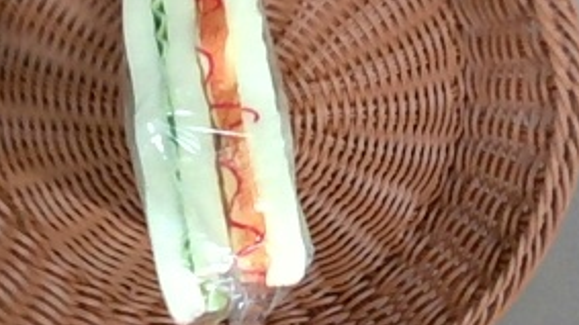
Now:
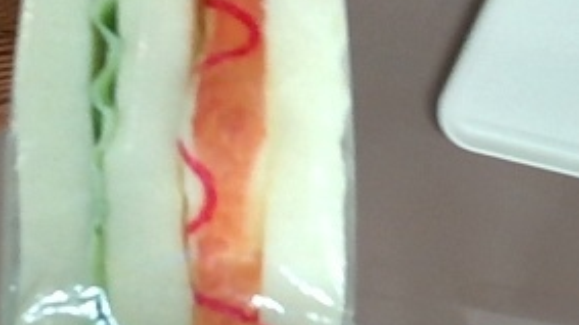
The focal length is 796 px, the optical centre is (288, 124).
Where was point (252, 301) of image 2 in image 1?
moved
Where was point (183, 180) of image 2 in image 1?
moved
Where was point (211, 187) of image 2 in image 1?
moved
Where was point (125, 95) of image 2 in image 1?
moved
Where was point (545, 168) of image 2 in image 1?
out of view
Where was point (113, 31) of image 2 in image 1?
moved
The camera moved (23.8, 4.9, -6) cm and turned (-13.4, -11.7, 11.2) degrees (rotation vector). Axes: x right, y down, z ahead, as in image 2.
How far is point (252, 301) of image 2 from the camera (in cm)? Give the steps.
In image 1: it moved, so can't triangulate
Estimated depth ≈ 10.2 cm
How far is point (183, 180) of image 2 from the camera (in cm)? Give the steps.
In image 1: it moved, so can't triangulate
Estimated depth ≈ 10.5 cm
